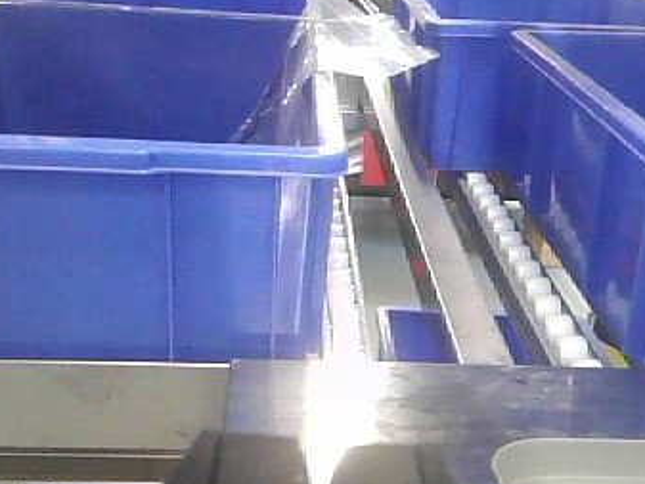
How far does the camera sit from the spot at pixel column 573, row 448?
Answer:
17.9 inches
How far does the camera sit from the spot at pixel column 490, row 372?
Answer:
23.0 inches
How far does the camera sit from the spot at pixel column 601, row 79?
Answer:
39.1 inches
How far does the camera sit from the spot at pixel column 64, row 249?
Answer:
22.6 inches
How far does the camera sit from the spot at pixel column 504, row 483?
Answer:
17.4 inches
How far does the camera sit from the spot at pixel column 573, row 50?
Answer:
38.6 inches
